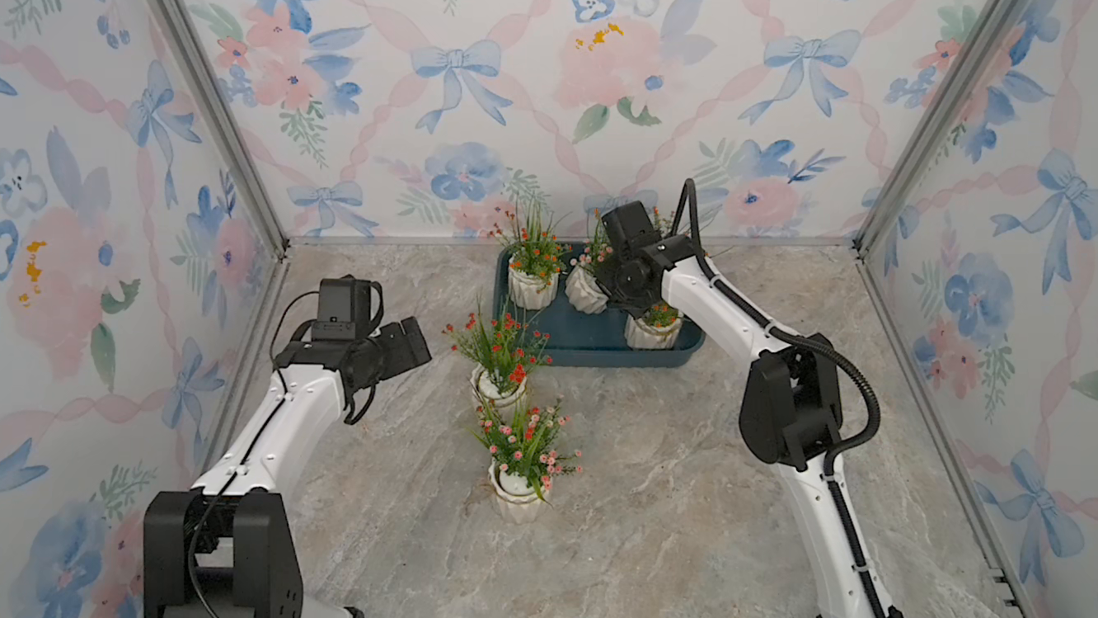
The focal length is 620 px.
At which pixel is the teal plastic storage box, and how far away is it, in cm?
(564, 291), 109.6 cm
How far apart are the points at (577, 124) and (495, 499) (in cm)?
63.8
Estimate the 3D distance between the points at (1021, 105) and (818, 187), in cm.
33.7
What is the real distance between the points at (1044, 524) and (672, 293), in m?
0.611
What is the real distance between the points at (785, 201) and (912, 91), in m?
0.275
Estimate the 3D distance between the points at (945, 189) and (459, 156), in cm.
84.0
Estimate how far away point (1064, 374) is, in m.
0.796
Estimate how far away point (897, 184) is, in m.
1.131
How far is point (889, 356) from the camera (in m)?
1.071
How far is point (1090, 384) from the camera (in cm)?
76.8
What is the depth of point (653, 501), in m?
0.908
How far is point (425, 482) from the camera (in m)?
0.923
